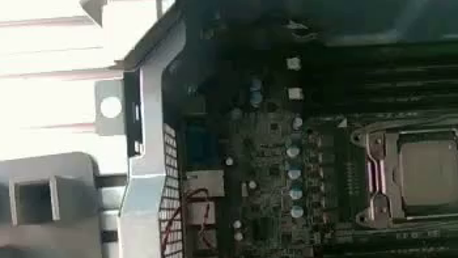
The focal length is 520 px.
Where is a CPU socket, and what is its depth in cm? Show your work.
Position in the image: (428, 173)
Edges: (421, 121), (430, 220)
Size in the image = sqrt((430 - 421)^2 + (220 - 121)^2) = 99 px
Physical size: about 6.8 cm
Distance from the camera = focal length * physical size / size in the image = 520 * 6.8 / 99 = 35.7 cm
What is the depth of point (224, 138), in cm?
35.7
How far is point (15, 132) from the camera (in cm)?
37.2
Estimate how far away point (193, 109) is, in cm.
33.5
